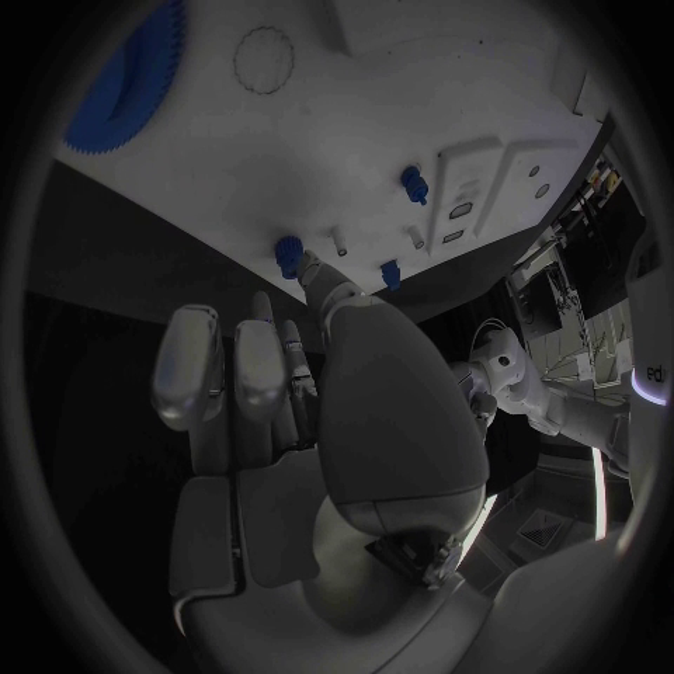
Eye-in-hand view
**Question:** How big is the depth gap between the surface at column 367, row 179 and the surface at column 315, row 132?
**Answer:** 32 millimeters

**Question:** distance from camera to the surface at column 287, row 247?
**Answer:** 128 millimeters

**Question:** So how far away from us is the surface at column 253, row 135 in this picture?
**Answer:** 62 millimeters

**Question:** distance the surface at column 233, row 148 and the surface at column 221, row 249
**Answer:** 66 millimeters

